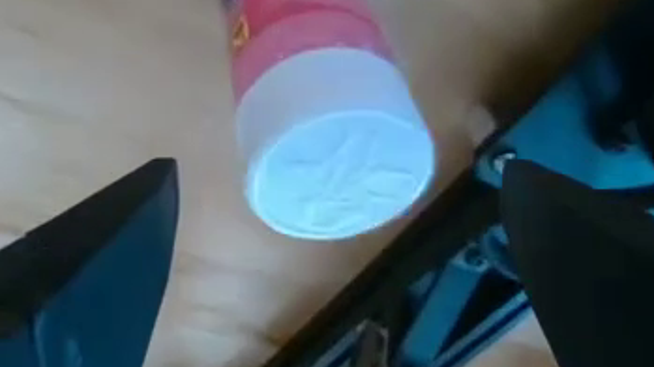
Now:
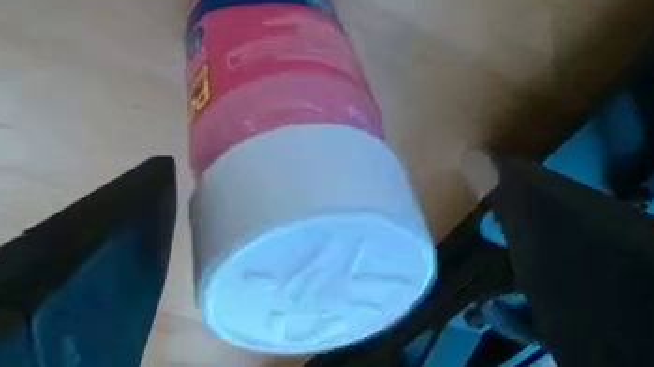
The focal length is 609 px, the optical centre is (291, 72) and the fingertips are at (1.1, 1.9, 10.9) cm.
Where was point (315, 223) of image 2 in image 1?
[337, 118]
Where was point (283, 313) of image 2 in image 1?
[312, 199]
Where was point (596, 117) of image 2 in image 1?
[577, 70]
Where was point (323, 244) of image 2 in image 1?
[344, 136]
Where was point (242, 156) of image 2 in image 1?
[275, 77]
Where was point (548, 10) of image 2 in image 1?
out of view
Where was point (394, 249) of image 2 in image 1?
[400, 143]
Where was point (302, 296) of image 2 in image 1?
[328, 183]
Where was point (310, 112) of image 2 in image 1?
[331, 40]
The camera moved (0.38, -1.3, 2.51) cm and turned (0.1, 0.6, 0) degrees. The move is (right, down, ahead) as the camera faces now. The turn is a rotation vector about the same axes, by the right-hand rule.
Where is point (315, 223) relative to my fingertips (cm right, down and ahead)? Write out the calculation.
In image 1: (337, 118)
Lens distortion: small
Without the rotation = (337, 118) rotated by (-0.1, -0.6, 0) degrees = (331, 119)
Shift in y = 119 - 223 = -104 px
Pixels from centre = 119 - 72 = 47 px
Depth = (focal length · move down - pixels from centre · move ahead) / shift = (609 · (-1.3) - 47 · 2.51) / (-104) = (-791.7 - 117.97) / (-104) = -909.67 / (-104) = 8.7 cm
Right of the camera = (x - centre x) · depth / focal length = (315 - 291) · 8.7 / 609 = 0.3 cm
Down from the camera = (y - centre y) · depth / focal length = (223 - 72) · 8.7 / 609 = 2.2 cm
Offset = (right, down, depth) - fingertips = (0.3, 2.2, 8.7) - (1.1, 1.9, 10.9) = (-0.8, 0.3, -2.2) cm
Would the fingertips close on that exact spot? yes
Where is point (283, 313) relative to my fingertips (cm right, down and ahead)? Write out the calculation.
In image 1: (312, 199)
Lens distortion: small
Without the rotation = (312, 199) rotated by (-0.1, -0.6, 0) degrees = (306, 200)
Shift in y = 200 - 313 = -113 px
Pixels from centre = 200 - 72 = 128 px
Depth = (focal length · move down - pixels from centre · move ahead) / shift = (609 · (-1.3) - 128 · 2.51) / (-113) = (-791.7 - 321.28) / (-113) = -1112.98 / (-113) = 9.8 cm
Right of the camera = (x - centre x) · depth / focal length = (283 - 291) · 9.8 / 609 = -0.1 cm
Down from the camera = (y - centre y) · depth / focal length = (313 - 72) · 9.8 / 609 = 3.9 cm
Offset = (right, down, depth) - fingertips = (-0.1, 3.9, 9.8) - (1.1, 1.9, 10.9) = (-1.2, 2.0, -1.1) cm
Would the fingertips close on that exact spot? maybe
